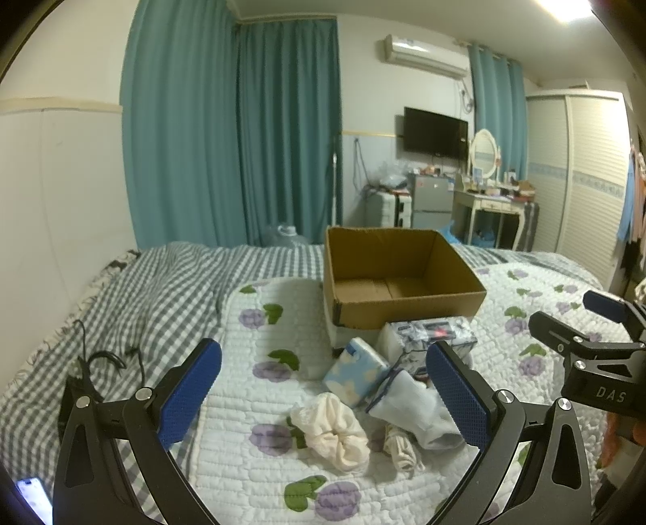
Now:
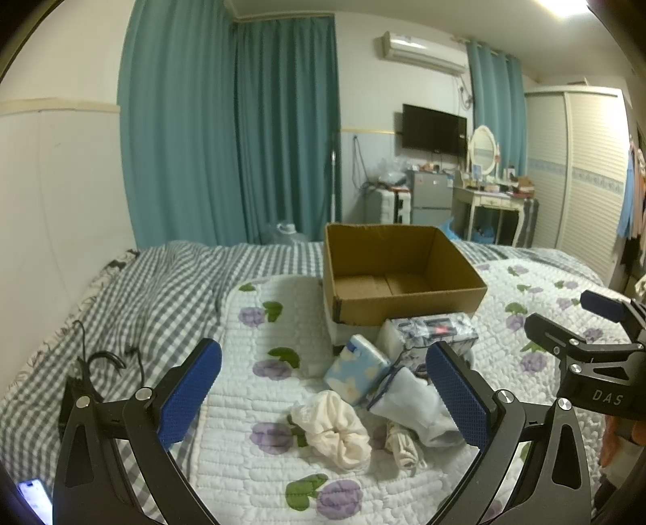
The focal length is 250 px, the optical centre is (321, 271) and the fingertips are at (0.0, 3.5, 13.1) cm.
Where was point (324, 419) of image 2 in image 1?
[323, 421]
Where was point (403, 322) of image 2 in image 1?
[402, 326]
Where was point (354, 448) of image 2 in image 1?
[352, 450]
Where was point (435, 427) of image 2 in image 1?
[433, 430]
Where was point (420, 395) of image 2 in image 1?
[418, 399]
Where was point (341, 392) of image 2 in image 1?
[340, 394]
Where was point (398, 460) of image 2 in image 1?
[396, 463]
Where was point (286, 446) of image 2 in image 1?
[285, 447]
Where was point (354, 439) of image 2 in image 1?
[353, 441]
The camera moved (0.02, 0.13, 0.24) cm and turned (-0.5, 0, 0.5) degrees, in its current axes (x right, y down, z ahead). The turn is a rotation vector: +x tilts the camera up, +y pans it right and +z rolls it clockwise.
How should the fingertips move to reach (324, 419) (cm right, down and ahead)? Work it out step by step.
In image 1: (323, 421)
Lens distortion: too large to triangulate
Depth by eye ≈ 20.2 cm
Right of the camera ≈ 0.3 cm
Down from the camera ≈ 13.7 cm
Offset = (right, down, depth) - fingertips = (0.3, 13.7, 20.2) - (0.0, 3.5, 13.1) = (0.3, 10.2, 7.1) cm
Between the fingers? no
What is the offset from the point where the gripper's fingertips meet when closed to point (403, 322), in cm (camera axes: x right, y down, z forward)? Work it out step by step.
In image 1: (402, 326)
Lens distortion: small
With the camera's turn undone = (402, 326) rotated by (0.5, 0, -0.5) degrees = (402, 323)
Parallax in x = 402 - 403 = -1 px, too small to triangulate
Depth by eye ≈ 26.1 cm
Right of the camera ≈ 9.0 cm
Down from the camera ≈ 5.7 cm
Offset = (right, down, depth) - fingertips = (9.0, 5.7, 26.1) - (0.0, 3.5, 13.1) = (9.0, 2.2, 13.0) cm
Between the fingers? no
